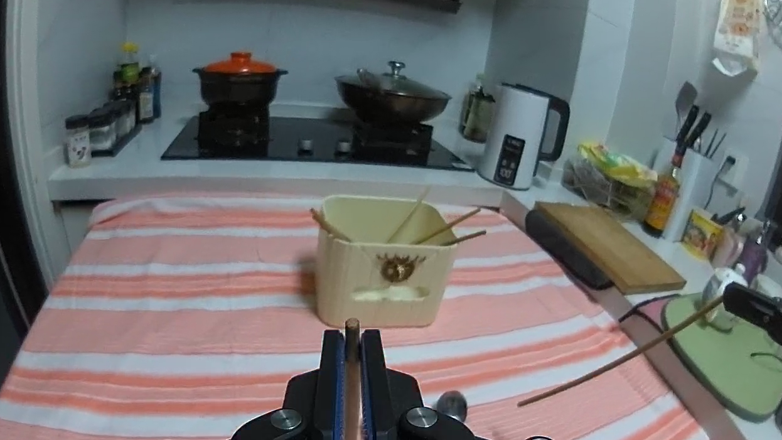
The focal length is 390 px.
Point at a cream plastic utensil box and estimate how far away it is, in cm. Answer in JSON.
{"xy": [377, 282], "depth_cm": 45.1}
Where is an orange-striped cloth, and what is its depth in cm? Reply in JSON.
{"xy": [179, 321], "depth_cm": 44.5}
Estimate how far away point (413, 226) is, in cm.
54.6
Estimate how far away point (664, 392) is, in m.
0.386
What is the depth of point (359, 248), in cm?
42.5
